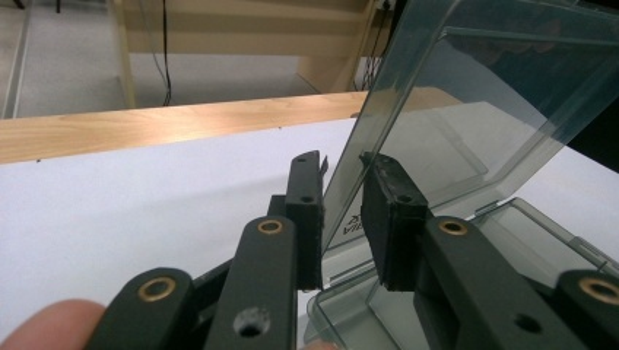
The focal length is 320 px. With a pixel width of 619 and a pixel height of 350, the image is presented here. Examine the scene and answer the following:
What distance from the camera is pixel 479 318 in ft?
0.154

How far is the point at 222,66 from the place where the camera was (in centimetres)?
213.3

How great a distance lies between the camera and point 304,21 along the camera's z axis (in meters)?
1.496

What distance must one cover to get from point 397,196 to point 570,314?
0.039m

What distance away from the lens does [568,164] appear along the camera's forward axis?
404 millimetres

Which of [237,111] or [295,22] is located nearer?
[237,111]

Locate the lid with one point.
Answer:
(467, 110)

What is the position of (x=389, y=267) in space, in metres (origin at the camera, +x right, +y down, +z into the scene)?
(0.020, 0.023, 0.078)

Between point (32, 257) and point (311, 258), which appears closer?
point (311, 258)

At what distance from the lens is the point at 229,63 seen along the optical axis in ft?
7.174

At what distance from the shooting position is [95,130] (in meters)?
0.303

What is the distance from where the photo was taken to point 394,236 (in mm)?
76

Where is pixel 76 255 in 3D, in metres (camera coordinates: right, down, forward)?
(-0.133, 0.047, 0.180)

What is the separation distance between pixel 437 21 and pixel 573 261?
22.6cm

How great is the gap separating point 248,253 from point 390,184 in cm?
4.3

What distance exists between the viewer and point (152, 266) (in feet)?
0.606

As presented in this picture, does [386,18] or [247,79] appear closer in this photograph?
[386,18]

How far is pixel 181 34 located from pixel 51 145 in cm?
120.3
